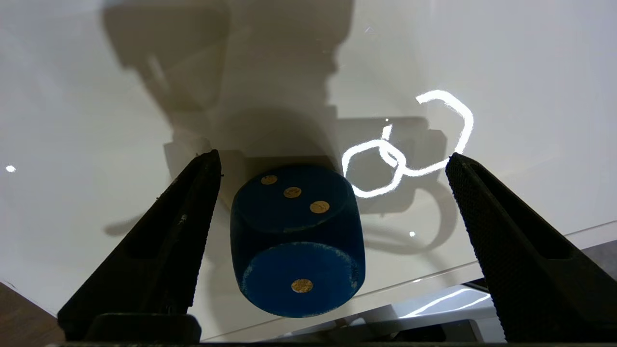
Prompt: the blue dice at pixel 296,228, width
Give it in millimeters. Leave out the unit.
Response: 52

